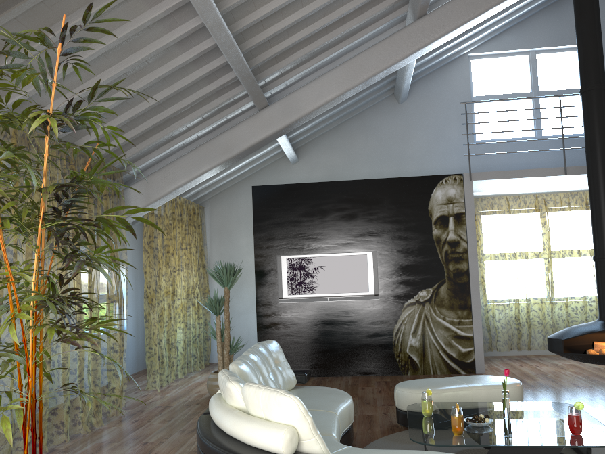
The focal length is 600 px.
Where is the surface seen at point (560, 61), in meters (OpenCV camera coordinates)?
(4.14, -2.65, 9.76)

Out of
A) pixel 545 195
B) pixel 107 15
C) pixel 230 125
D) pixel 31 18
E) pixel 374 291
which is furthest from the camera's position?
pixel 545 195

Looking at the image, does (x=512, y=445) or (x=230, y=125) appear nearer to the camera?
(x=512, y=445)

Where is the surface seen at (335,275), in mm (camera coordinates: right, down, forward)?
(439, 639, 7978)

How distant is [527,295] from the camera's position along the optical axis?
18.2 m

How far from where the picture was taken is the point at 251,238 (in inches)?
389

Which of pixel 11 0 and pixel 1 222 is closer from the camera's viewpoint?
pixel 1 222

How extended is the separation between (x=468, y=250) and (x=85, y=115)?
6156 mm

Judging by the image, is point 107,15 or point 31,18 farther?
point 107,15

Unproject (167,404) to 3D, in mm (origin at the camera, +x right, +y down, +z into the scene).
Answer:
(-1461, 1923, 6461)

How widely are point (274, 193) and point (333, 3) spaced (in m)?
3.00

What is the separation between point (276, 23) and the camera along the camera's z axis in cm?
559

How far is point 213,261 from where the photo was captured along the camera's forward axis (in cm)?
991

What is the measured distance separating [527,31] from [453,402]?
7.26 m

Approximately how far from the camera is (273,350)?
481 cm

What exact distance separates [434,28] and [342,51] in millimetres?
1119

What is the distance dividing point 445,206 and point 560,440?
15.7 feet

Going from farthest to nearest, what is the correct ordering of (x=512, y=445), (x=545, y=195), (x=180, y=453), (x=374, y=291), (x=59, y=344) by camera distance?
(x=545, y=195) > (x=59, y=344) > (x=374, y=291) > (x=180, y=453) > (x=512, y=445)

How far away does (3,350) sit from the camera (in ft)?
8.15

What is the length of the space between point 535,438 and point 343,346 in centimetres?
452

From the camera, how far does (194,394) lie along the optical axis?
7.01m

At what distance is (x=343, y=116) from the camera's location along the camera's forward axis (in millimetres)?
9777

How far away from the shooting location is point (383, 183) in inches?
318
